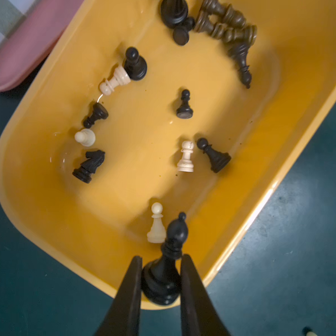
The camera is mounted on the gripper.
Self-check: in my camera frame, up or down to aim at the black bishop seen at (x=173, y=235)?
A. down
B. up
B

What's the depth of the black bishop seen at (x=173, y=235) in this frame?
A. 3.9 cm
B. 8.4 cm
B

In which direction and by how much should the end effector translate sideways to align with the black bishop seen at (x=173, y=235)?
right by 0.6 cm

